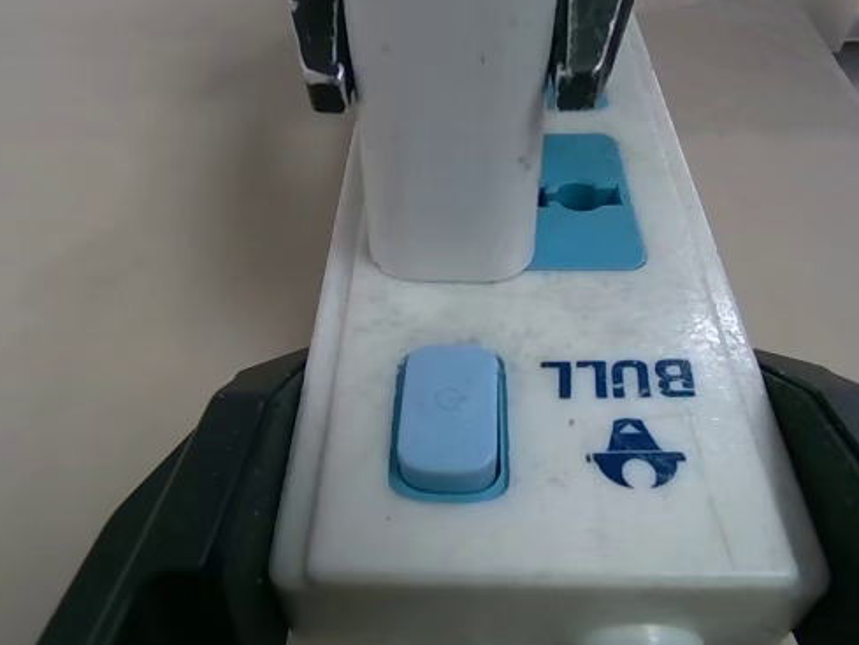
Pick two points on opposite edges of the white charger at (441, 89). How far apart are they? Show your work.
True size ≈ 2.1 cm
Edge pixels: (357, 89), (543, 89)
Size in pixels = 543 − 357 = 186 px
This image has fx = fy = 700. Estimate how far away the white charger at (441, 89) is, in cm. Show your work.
Distance from the camera = focal length × true size / size in pixels = 700 × 2.1 / 186 = 7.9 cm
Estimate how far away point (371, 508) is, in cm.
7.3
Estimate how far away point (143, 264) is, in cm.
13.9
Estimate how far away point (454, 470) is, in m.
0.073
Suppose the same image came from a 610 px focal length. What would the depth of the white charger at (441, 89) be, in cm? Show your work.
Distance from the camera = focal length × true size / size in pixels = 610 × 2.1 / 186 = 6.9 cm
